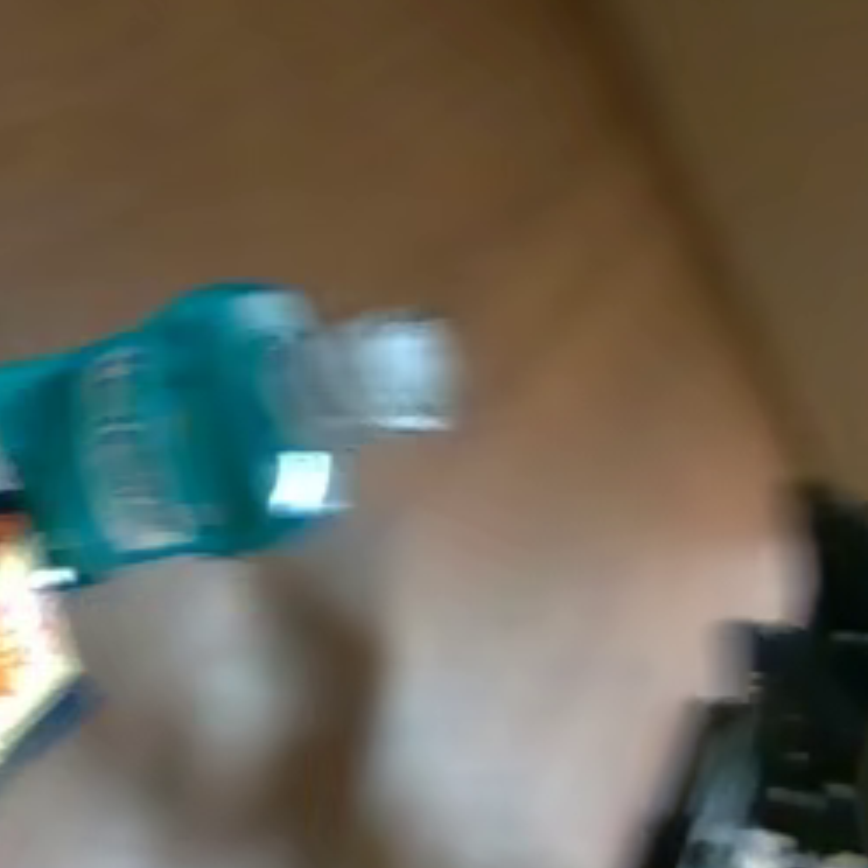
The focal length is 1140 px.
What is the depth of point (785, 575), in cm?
88.0
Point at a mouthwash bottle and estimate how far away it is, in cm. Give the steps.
Location: (183, 432)
Endpoints: (187, 294), (280, 539)
Size in pixels = √((280 - 187)² + (539 - 294)²) = 262 px
True size ≈ 7.0 cm
Distance from the camera = focal length · true size / size in pixels = 1140 · 7.0 / 262 = 30.5 cm
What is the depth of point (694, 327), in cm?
87.5
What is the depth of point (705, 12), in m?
0.88
